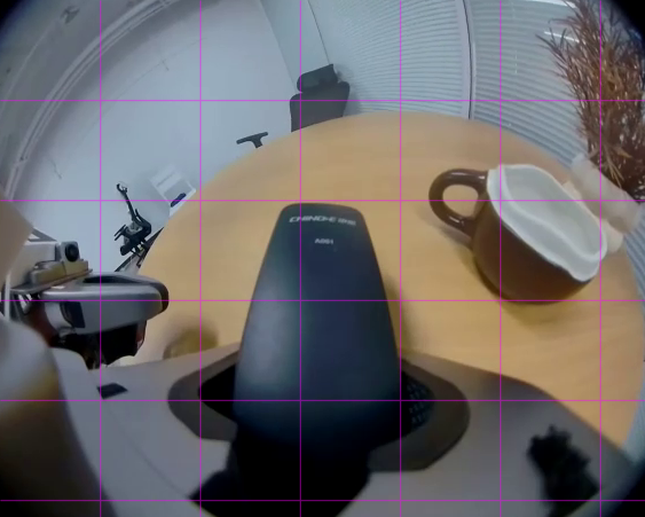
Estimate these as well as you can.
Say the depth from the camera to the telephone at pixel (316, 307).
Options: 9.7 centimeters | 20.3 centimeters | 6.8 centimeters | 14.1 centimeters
6.8 centimeters

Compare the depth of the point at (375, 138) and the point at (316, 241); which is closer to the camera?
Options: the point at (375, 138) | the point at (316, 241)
the point at (316, 241)

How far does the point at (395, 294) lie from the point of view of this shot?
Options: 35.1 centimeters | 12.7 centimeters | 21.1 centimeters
12.7 centimeters

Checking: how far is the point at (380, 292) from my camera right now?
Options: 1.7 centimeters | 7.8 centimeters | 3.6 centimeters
7.8 centimeters

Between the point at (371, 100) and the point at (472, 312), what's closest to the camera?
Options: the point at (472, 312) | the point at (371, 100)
the point at (472, 312)

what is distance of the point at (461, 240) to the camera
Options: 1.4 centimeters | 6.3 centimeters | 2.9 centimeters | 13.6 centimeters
13.6 centimeters

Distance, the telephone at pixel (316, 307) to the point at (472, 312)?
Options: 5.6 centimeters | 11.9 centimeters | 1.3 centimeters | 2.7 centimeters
11.9 centimeters

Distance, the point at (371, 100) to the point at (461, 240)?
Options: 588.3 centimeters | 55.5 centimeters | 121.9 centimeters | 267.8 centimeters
121.9 centimeters

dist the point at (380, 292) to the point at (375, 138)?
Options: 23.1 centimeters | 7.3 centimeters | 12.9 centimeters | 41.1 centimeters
41.1 centimeters

